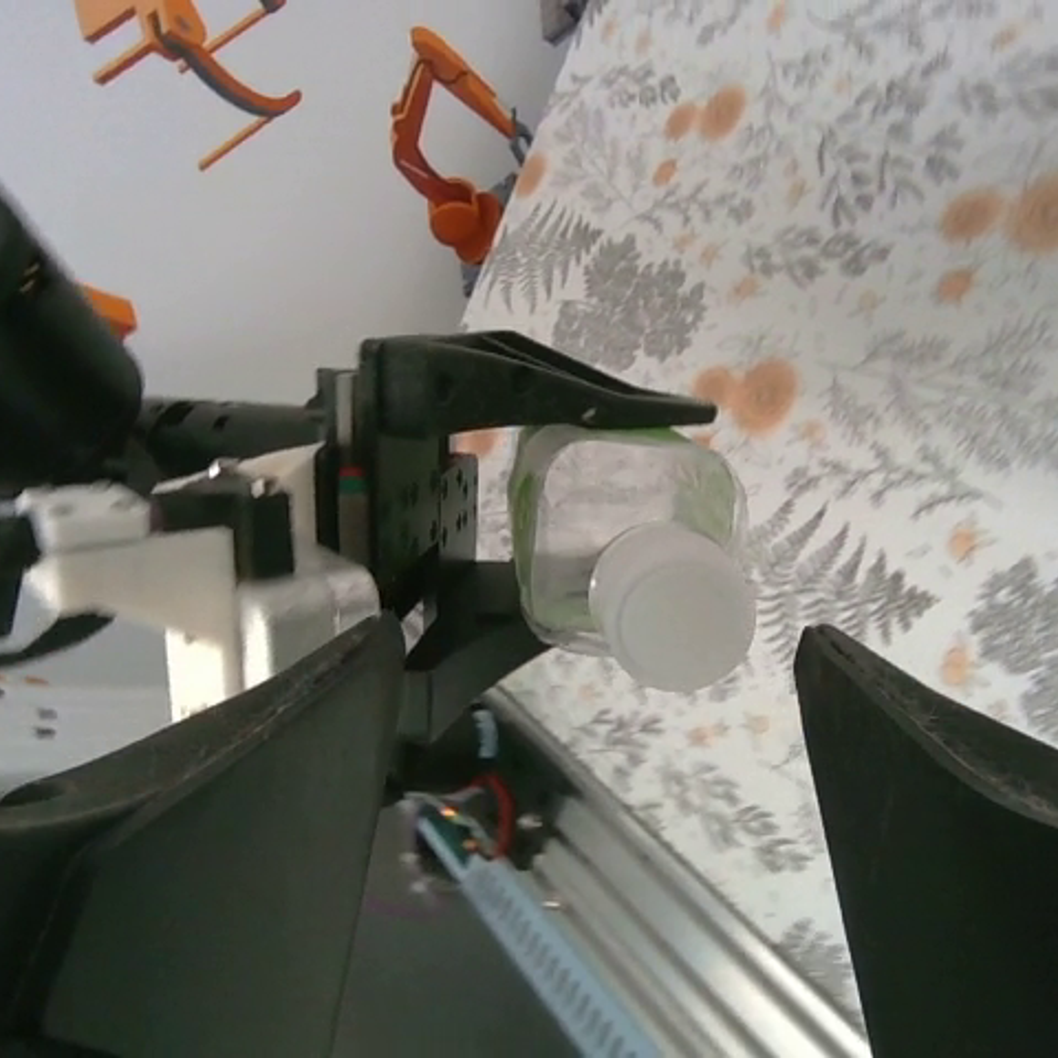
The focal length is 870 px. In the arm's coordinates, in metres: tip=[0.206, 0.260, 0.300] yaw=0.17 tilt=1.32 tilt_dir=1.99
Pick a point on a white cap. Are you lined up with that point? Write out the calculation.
White cap: at (671, 596)
Spot straight below the gripper: (743, 668)
Offset right in the picture ≈ -0.006 m
Offset up in the picture ≈ 0.013 m
Picture right, in the arm's axes = (cos(yaw), sin(yaw)) = (cos(0.17), sin(0.17)) = (0.986, 0.169)
Picture up, in the arm's axes = (-sin(yaw), cos(yaw)) = (-0.169, 0.986)
Move = offset right × picture right + offset up × picture up = -0.006 × (0.986, 0.169) + 0.013 × (-0.169, 0.986) = (-0.008, 0.012) m
Target = tip + move = (0.206, 0.260) + (-0.008, 0.012) = (0.198, 0.272) m
Distance to move = √((-0.008)² + 0.012²) = 0.014 m
Lined up (within 0.02 m)? 0.014 < 0.02, so yes
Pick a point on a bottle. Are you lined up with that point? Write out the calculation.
Bottle: at (607, 605)
Spot straight below the gripper: (743, 668)
Offset right in the picture ≈ -0.018 m
Offset up in the picture ≈ 0.012 m
Picture right, in the arm's axes = (cos(yaw), sin(yaw)) = (cos(0.17), sin(0.17)) = (0.986, 0.169)
Picture up, in the arm's axes = (-sin(yaw), cos(yaw)) = (-0.169, 0.986)
Move = offset right × picture right + offset up × picture up = -0.018 × (0.986, 0.169) + 0.012 × (-0.169, 0.986) = (-0.020, 0.009) m
Target = tip + move = (0.206, 0.260) + (-0.020, 0.009) = (0.186, 0.269) m
Distance to move = √((-0.020)² + 0.009²) = 0.022 m
Lined up (within 0.02 m)? 0.022 ≥ 0.02, so no
